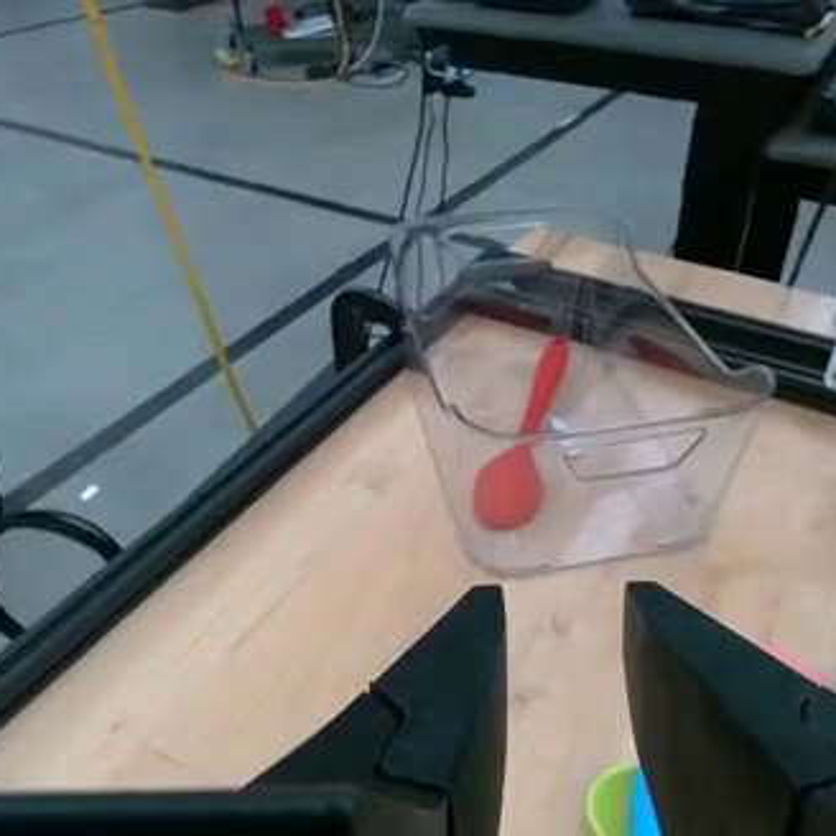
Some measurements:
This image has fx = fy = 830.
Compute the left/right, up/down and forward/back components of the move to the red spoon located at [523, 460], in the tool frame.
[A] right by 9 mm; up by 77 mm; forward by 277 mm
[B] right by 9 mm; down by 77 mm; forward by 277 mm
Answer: [B] right by 9 mm; down by 77 mm; forward by 277 mm
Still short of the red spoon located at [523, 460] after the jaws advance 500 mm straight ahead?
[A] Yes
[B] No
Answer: [B] No
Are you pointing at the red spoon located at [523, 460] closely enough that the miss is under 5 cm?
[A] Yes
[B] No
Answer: [B] No
